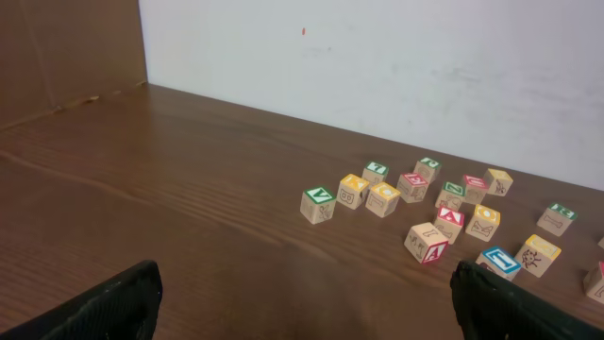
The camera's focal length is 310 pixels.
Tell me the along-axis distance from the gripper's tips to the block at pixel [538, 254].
Roughly 7.4 in.
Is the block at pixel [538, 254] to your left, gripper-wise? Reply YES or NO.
NO.
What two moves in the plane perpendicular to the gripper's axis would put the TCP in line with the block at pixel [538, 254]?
Right: 10.1 in, then down: 6.2 in.
